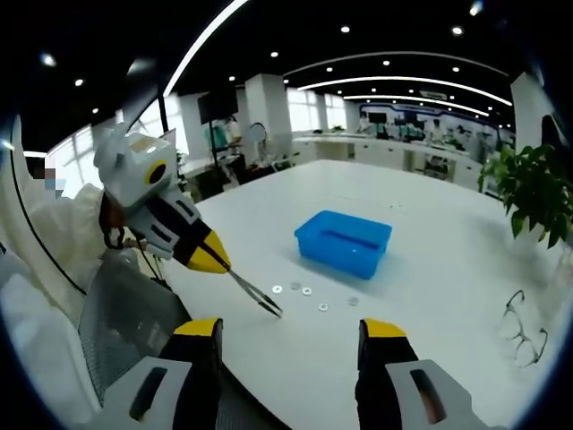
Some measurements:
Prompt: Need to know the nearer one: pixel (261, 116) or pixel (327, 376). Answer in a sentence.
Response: That would be pixel (327, 376).

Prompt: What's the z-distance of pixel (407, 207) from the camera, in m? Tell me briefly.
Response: Depth: 0.516 m.

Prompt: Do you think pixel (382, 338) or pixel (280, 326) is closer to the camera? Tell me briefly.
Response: Pixel (382, 338), by the look of it.

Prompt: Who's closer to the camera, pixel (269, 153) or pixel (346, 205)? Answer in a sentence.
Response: It's pixel (346, 205).

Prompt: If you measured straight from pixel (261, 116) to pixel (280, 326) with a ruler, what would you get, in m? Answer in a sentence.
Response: That's roughly 4.510 m.

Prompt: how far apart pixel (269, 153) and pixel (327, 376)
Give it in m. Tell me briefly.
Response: Somewhere around 2.438 m.

